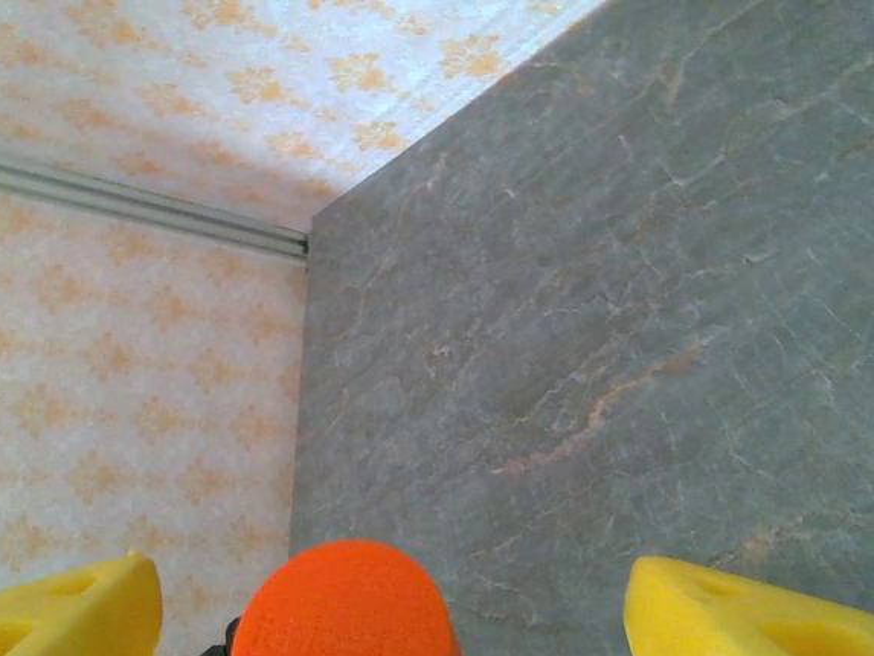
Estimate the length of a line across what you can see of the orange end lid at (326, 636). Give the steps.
Real size ~ 4.8 cm
Opposite edges: (237, 636), (453, 636)
Apparent size = 453 - 237 = 216 px
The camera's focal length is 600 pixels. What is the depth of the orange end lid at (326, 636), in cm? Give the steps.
Distance = focal length * real size / apparent size = 600 * 4.8 / 216 = 13.3 cm
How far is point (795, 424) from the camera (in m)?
0.274
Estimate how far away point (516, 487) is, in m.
0.418
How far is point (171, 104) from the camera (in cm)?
55.4
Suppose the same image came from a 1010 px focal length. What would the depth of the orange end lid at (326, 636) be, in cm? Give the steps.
Distance = focal length * real size / apparent size = 1010 * 4.8 / 216 = 22.4 cm
